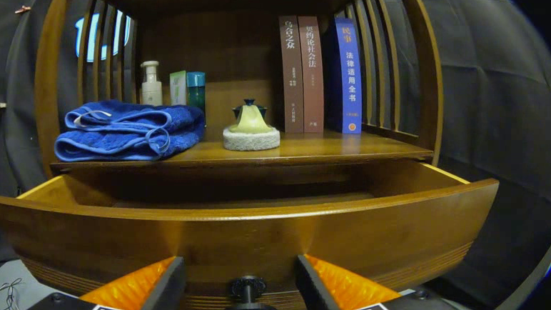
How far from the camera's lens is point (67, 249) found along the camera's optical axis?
4.17 inches

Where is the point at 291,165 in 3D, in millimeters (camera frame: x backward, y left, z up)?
(-251, -17, -13)

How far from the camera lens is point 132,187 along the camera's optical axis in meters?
0.36

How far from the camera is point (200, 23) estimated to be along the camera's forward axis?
0.49 m

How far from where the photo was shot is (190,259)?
4.77 inches

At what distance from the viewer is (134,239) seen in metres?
0.11

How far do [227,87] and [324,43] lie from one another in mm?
261

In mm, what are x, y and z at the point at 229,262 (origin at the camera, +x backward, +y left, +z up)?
(-125, 26, -74)

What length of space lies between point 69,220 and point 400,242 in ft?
0.77

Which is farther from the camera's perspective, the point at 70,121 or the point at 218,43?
the point at 218,43

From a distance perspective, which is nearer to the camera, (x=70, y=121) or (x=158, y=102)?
(x=70, y=121)

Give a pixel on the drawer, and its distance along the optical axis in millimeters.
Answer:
(244, 239), 124 millimeters

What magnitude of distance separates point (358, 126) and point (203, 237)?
1.262 feet

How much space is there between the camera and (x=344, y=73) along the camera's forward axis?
1.312 feet

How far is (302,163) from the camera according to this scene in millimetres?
251

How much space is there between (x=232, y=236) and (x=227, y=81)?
502 millimetres

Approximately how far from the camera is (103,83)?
13.36 inches

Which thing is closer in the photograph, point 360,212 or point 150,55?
point 360,212
